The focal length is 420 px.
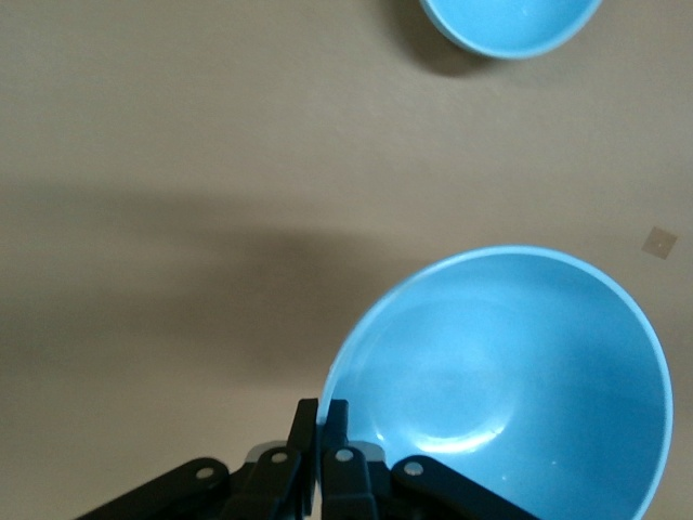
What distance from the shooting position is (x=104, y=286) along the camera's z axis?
336mm

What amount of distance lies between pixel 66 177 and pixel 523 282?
0.321 m

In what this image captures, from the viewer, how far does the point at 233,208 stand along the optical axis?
0.331m

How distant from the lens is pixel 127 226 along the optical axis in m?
0.325

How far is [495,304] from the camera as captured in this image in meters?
0.179

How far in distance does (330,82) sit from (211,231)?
0.482 feet

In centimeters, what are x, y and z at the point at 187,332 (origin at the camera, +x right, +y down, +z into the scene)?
(-13.8, 5.7, 35.6)

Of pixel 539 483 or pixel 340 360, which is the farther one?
pixel 539 483

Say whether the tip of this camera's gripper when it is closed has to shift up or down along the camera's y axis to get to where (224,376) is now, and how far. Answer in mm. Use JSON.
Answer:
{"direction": "down", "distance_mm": 37}

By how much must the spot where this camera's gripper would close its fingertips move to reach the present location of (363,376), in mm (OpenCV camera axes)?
(16, -14, 16)

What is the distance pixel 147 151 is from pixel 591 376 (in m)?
0.315

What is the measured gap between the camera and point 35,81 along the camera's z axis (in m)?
0.288

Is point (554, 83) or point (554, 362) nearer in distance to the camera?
point (554, 362)

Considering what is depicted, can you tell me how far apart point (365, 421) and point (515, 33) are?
0.916ft

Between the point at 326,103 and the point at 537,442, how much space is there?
0.261m

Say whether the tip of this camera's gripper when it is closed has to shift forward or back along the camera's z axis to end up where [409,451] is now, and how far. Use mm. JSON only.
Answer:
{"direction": "forward", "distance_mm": 22}

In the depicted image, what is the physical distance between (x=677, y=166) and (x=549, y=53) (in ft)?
0.527

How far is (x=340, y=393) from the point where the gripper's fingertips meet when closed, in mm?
15

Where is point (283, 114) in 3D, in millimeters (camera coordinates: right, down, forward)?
(-50, -113, 315)

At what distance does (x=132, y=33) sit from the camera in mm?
287

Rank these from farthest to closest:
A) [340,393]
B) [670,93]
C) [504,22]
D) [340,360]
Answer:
[670,93] > [504,22] > [340,393] > [340,360]

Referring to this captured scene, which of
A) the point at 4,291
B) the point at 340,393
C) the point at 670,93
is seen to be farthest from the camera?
the point at 670,93

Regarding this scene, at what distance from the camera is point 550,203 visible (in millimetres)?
364

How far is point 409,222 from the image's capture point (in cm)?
35.3

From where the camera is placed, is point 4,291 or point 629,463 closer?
point 629,463

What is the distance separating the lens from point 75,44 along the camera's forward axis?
28.4cm

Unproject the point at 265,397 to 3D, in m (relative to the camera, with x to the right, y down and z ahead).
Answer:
(-0.077, 0.121, 0.383)
